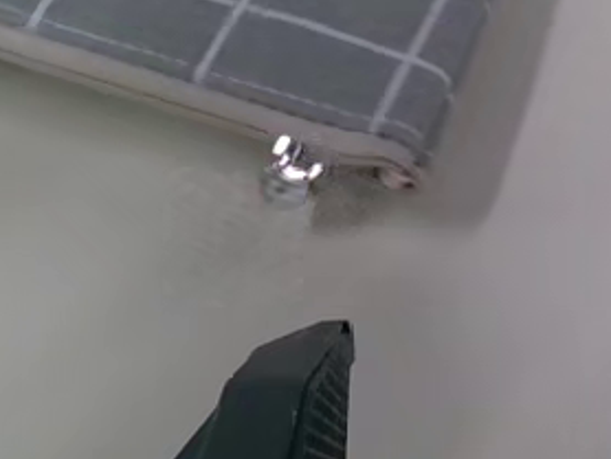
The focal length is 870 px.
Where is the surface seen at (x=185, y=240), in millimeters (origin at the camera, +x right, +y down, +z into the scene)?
(-26, 3, 199)

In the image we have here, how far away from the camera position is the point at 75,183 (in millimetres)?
214

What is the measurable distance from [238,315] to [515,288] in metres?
0.058

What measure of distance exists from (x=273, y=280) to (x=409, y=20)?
6.7cm

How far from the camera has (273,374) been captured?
79 mm

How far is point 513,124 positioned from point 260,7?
65 millimetres

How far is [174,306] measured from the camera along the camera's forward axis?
187mm

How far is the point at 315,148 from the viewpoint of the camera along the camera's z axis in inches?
7.36

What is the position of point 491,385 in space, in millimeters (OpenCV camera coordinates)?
(35, 29, 159)

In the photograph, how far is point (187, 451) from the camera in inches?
2.82

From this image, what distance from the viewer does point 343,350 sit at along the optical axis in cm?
9.5

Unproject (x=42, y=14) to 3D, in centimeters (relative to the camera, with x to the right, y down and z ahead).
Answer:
(-5.7, -4.7, 20.3)

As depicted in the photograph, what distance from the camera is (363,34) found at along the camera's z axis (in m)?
0.197

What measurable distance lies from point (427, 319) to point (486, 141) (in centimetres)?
5.4

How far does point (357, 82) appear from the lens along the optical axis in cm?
18.7

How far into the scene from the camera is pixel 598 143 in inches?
7.89

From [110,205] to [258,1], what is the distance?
58 millimetres

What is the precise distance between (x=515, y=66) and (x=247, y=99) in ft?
0.251
